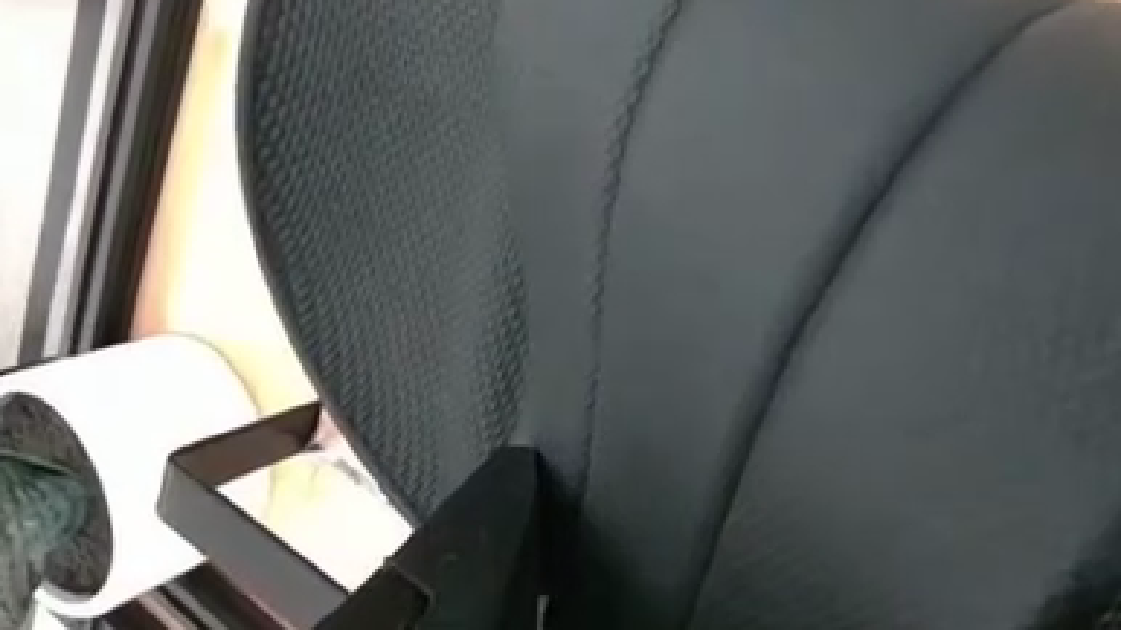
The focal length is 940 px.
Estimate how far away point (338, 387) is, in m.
0.118
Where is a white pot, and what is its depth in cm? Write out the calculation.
Pixel: (149, 396)
Opposite edges: (81, 354), (176, 573)
Size in the image = √((176 − 81)² + (573 − 354)²) = 239 px
True size ≈ 9.3 cm
Depth = focal length × true size / size in the image = 940 × 9.3 / 239 = 36.6 cm
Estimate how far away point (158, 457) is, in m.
0.350
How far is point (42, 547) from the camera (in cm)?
32.7
